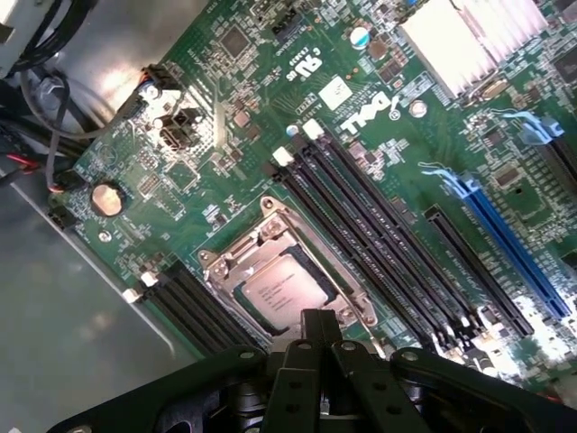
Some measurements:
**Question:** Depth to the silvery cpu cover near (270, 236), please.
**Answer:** About 20.7 cm.

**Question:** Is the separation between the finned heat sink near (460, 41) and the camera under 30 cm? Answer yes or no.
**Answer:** Yes.

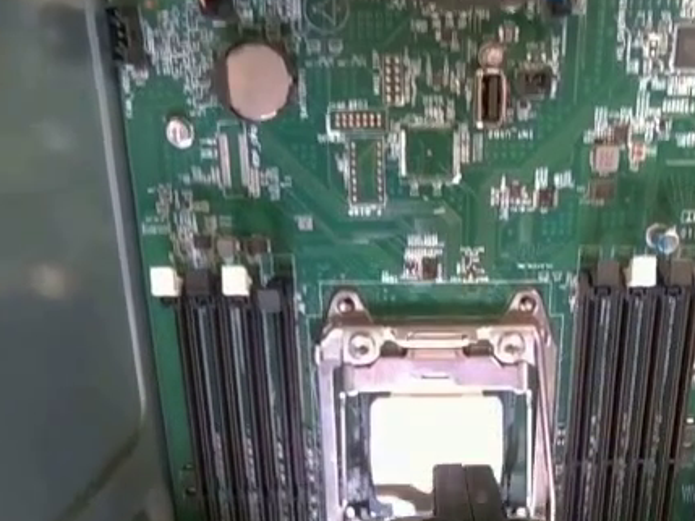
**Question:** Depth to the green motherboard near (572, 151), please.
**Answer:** About 18.1 cm.

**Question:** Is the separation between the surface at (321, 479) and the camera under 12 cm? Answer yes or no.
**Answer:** No.

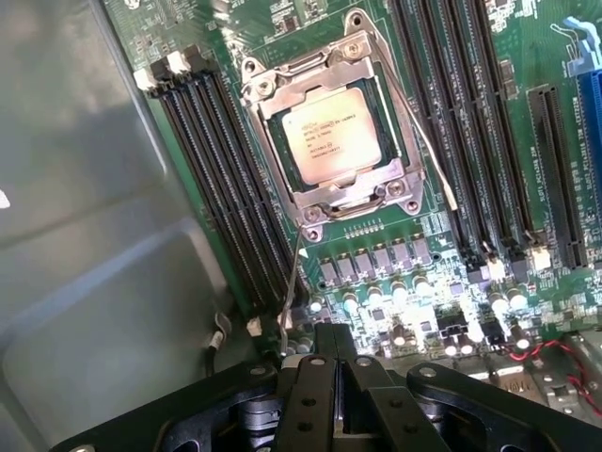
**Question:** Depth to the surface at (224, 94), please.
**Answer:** About 18.9 cm.

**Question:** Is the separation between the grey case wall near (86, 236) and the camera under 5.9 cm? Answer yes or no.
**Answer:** No.

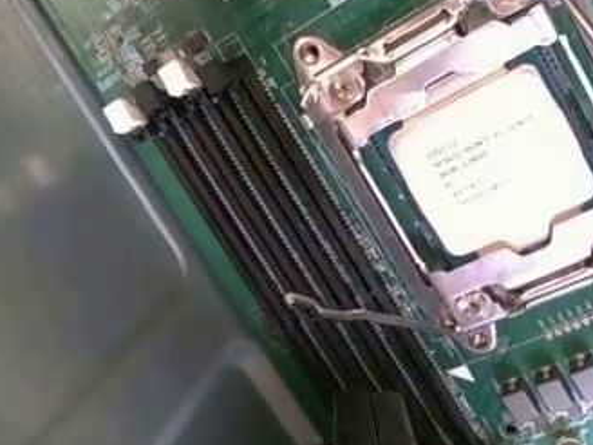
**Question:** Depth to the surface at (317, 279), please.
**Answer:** About 20.8 cm.

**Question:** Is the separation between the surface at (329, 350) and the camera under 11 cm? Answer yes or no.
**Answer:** No.

